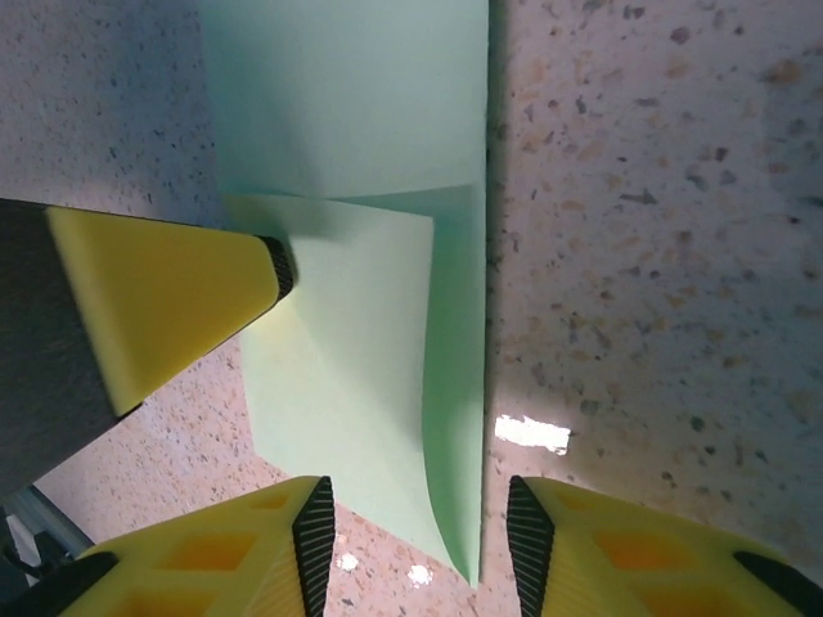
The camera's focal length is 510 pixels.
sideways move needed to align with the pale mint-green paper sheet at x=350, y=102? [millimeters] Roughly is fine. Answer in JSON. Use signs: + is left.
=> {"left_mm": 16}
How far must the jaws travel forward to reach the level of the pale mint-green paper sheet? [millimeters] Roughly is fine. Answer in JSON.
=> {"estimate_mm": 52}
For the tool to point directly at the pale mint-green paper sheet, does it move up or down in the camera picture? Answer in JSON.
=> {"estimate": "up"}
